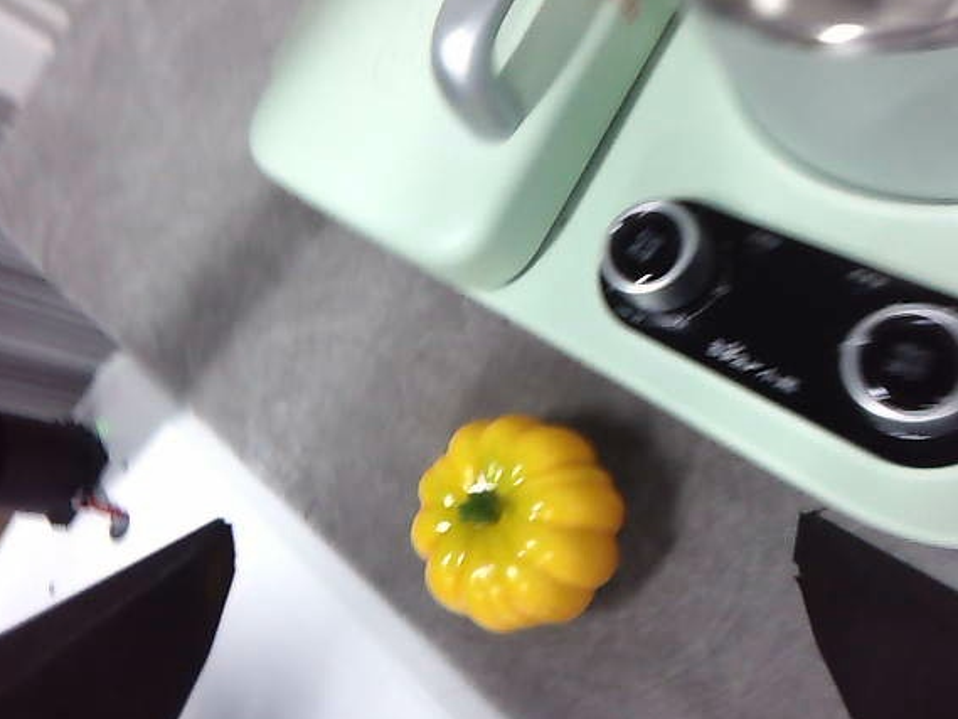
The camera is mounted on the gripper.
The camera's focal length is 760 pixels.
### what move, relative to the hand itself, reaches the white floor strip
You'd move 10.5 cm to the left, 18.8 cm down and 19.6 cm forward.

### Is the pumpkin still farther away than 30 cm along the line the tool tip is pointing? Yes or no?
No

